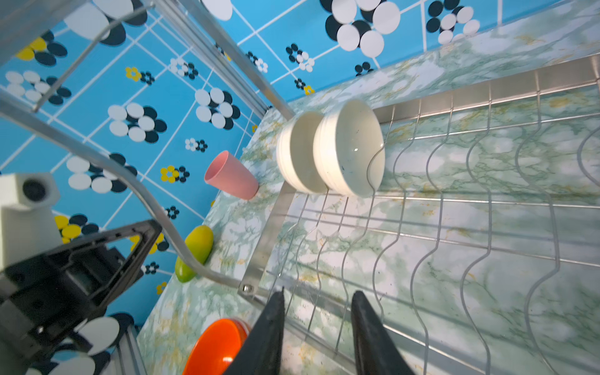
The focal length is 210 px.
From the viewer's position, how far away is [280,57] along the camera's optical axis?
24.01 inches

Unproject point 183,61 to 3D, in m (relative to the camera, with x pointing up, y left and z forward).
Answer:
(0.352, 0.393, 0.644)

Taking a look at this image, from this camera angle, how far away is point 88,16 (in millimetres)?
497

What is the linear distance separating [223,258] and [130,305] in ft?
1.176

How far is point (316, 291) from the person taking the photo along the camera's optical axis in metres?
0.288

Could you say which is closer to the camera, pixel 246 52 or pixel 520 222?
pixel 520 222

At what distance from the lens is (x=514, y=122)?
25.3cm

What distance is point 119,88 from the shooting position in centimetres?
54.0

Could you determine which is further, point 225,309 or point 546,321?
point 225,309

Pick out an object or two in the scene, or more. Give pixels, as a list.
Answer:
- cream bowls (347, 146)

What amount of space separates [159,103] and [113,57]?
12.7 cm

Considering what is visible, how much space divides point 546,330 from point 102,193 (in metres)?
0.798

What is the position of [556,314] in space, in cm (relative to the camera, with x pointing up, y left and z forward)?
(-9.5, -19.0, 16.2)

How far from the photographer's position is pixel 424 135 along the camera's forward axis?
0.316 metres

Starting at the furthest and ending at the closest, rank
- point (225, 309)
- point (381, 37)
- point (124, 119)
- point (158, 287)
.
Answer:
point (158, 287)
point (124, 119)
point (381, 37)
point (225, 309)

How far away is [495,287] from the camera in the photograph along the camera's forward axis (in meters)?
0.189

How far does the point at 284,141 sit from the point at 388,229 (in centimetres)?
17.4

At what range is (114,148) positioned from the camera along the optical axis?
538mm
